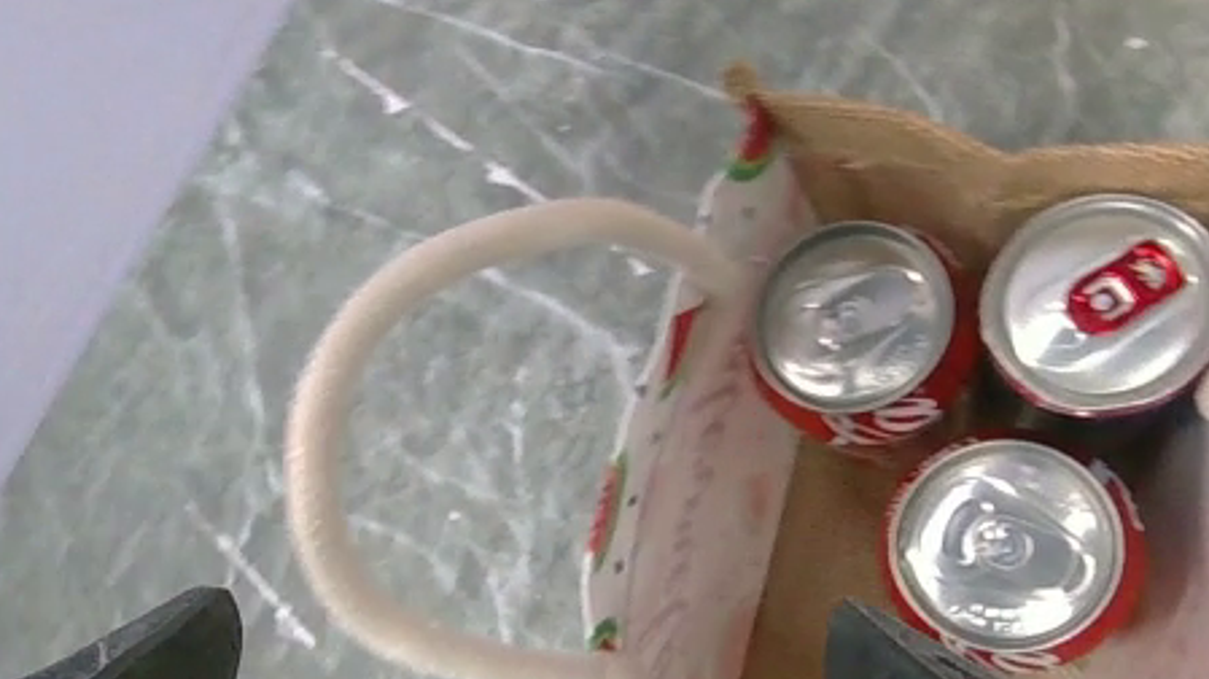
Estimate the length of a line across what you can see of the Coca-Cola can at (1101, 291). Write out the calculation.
True size ≈ 5.4 cm
Opposite edges: (1073, 199), (1141, 418)
Size in the image = √((1141 − 1073)² + (418 − 199)²) = 229 px
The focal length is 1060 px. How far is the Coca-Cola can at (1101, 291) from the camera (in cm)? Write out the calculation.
Depth = focal length × true size ÷ size in the image = 1060 × 5.4 ÷ 229 = 25.0 cm
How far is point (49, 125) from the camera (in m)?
0.492
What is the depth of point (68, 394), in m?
0.577
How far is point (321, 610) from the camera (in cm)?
49.1
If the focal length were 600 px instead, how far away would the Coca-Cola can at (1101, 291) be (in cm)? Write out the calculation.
Depth = focal length × true size ÷ size in the image = 600 × 5.4 ÷ 229 = 14.1 cm
